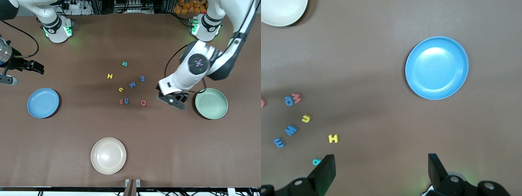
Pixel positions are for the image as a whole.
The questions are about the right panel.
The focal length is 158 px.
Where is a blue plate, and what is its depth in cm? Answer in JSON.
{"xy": [436, 67], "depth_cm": 51.3}
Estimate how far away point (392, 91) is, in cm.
54.2
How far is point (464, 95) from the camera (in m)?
0.542
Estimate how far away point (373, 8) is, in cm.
46.8
